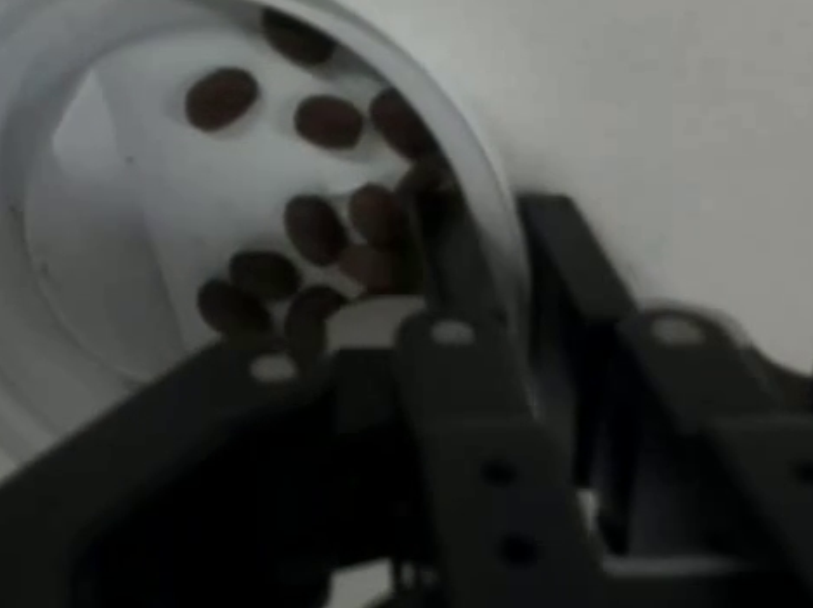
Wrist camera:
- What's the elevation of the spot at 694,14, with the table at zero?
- 0.0 cm
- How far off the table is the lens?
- 15.7 cm
